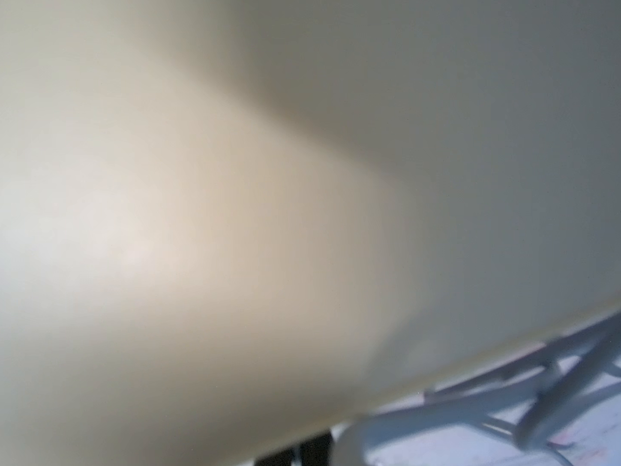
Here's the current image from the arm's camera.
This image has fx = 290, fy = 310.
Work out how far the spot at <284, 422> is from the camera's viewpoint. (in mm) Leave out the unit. 105
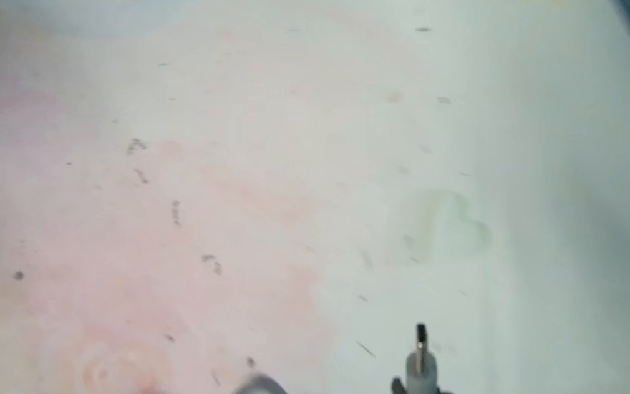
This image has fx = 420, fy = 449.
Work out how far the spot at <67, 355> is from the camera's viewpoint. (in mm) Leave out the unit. 204
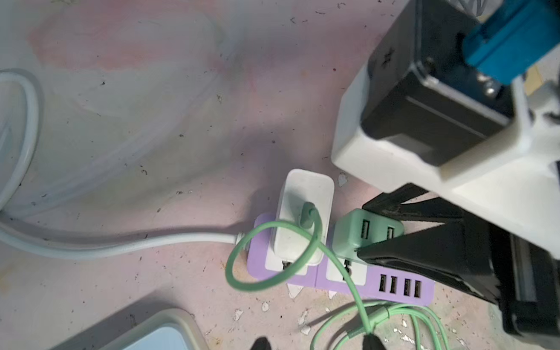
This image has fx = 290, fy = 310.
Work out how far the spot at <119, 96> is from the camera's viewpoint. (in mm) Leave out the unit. 272
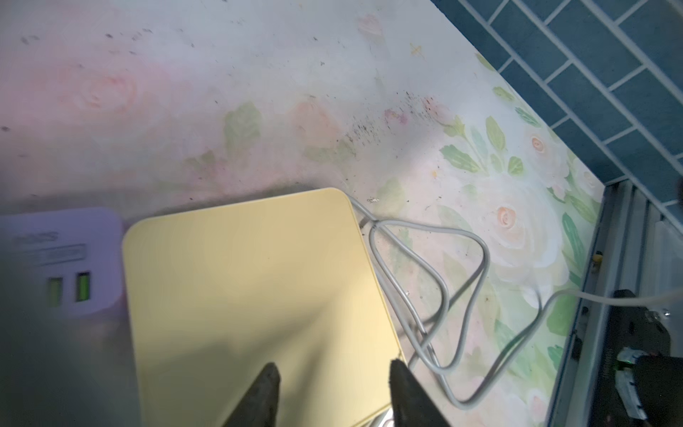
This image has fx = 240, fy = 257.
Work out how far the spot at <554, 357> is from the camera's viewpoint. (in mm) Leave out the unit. 220
